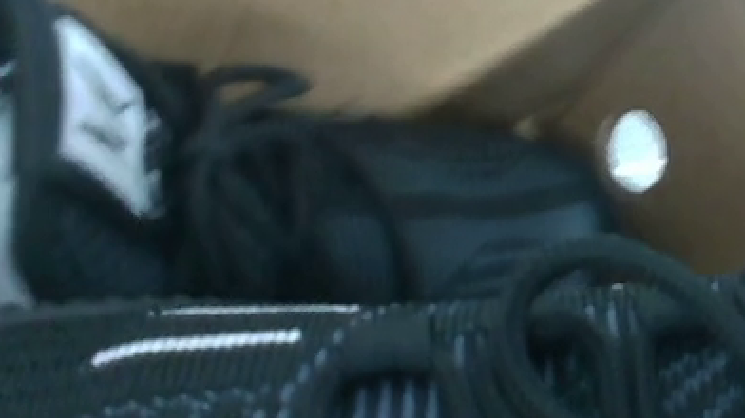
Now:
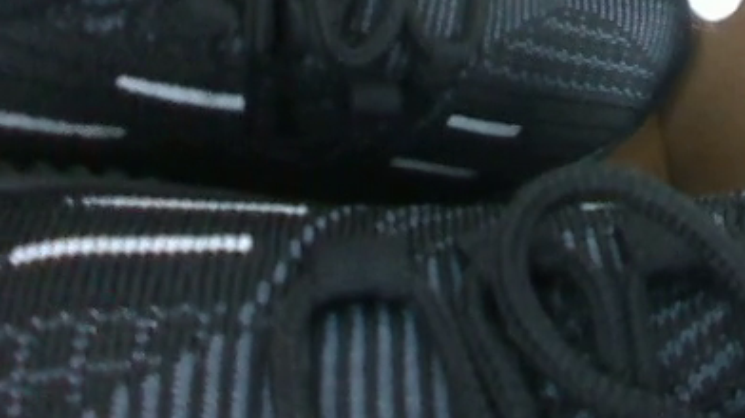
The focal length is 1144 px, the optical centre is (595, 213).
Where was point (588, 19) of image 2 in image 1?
[513, 244]
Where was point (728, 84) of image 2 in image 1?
[662, 246]
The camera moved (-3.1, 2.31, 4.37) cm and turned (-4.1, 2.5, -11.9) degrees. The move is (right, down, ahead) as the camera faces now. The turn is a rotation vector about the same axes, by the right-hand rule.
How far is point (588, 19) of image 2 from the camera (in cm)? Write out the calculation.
Match in image 1: (513, 244)
Lens distortion: small
Corrected for the turn = (513, 244) rotated by (4.1, -2.5, 11.9) degrees = (467, 140)
Parallax in x = 467 - 588 = -121 px
Pixels from centre = 467 - 595 = -128 px
Depth = (focal length × move right - pixels from centre × move ahead) / parallax = (1144 × (-3.1) - (-128) × 4.37) / (-121) = (-3546.4 - (-559.36)) / (-121) = -2987.04 / (-121) = 24.7 cm
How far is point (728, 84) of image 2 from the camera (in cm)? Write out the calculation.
Match in image 1: (662, 246)
Lens distortion: small
Corrected for the turn = (662, 246) rotated by (4.1, -2.5, 11.9) degrees = (613, 173)
Parallax in x = 613 - 728 = -115 px
Pixels from centre = 613 - 595 = 18 px
Depth = (focal length × move right - pixels from centre × move ahead) / parallax = (1144 × (-3.1) - 18 × 4.37) / (-115) = (-3546.4 - 78.66) / (-115) = -3625.06 / (-115) = 31.5 cm
